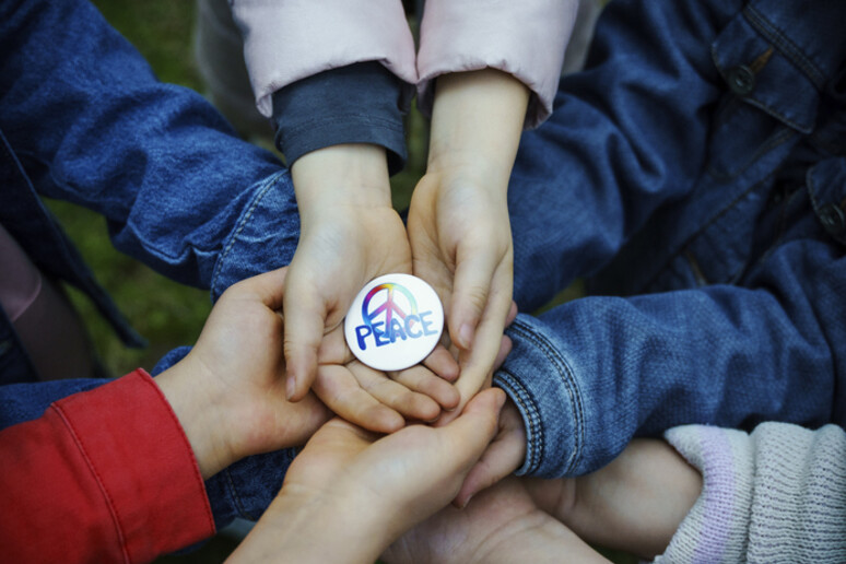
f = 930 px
Q: Find the distance between the denim cuff at 543,399 and the camera. (Unit: meters)
A: 0.462
Q: the camera and the grey sleeve at 343,112 less than 0.2m apart?
A: no
Q: What's the spatial distance between the spot at pixel 224,218 and the round badge at 394,322? (Unit: meters)
A: 0.109
Q: How far is the round badge at 394,322 from me, looking through this camera? (Unit: meters)
A: 0.468
Q: From where this photo was taken, how far away is the spot at pixel 364,365? (Unit: meters)
A: 0.469
Q: Compute the depth of the spot at pixel 224,218 in camera coordinates. (Unit: meters)
A: 0.493
